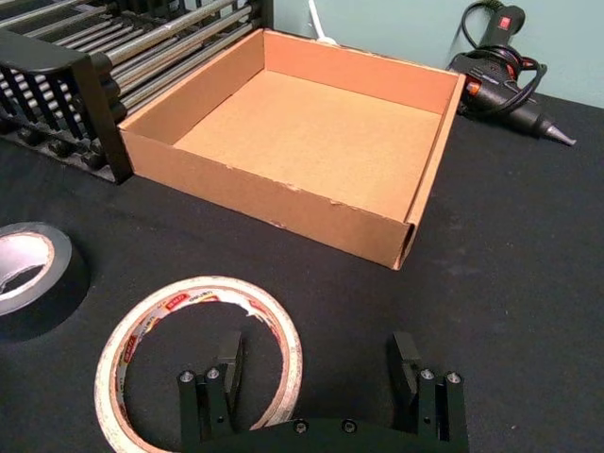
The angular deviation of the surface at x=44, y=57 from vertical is 90°.
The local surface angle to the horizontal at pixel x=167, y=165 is 89°.
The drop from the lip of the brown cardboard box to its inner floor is 3.7 cm.
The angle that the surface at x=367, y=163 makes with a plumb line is 90°.
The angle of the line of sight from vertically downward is 43°.
